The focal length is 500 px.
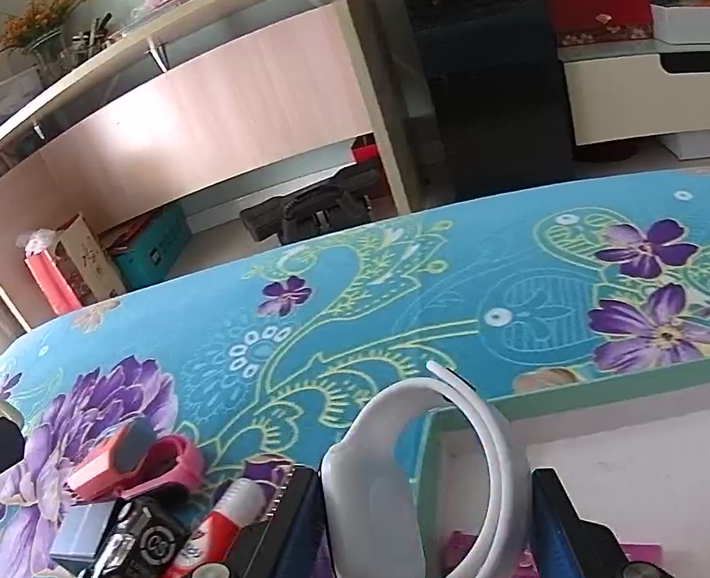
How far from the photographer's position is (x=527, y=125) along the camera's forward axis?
3.720 feet

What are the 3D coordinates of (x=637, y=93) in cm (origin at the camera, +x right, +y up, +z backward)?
(68.4, 51.9, -104.5)

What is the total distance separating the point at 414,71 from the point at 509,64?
0.369m

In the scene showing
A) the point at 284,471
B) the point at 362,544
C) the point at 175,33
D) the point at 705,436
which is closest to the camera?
the point at 362,544

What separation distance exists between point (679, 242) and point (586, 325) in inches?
3.79

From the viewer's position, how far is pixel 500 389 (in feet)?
0.761

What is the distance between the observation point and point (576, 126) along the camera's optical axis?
1.134m

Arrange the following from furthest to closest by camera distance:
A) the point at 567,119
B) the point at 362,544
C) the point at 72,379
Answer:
the point at 567,119 > the point at 72,379 > the point at 362,544

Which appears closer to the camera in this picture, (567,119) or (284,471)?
(284,471)

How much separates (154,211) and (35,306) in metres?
0.537

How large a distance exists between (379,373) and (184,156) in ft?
4.599

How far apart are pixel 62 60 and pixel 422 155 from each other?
1.269 meters

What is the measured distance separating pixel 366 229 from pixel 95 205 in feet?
5.033

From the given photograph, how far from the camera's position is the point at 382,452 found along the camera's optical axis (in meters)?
0.120

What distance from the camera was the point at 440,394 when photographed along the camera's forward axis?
0.114 meters

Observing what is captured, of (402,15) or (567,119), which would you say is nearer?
(567,119)

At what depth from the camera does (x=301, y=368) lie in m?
0.294

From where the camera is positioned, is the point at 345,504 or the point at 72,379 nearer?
the point at 345,504

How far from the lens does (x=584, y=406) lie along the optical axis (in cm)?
18.4

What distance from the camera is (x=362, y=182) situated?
131.7cm

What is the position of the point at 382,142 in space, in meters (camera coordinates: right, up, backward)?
(0.048, 0.286, -0.944)

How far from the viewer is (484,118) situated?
3.743ft

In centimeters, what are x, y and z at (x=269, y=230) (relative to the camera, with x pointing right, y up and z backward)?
(-22.6, 15.7, -130.7)
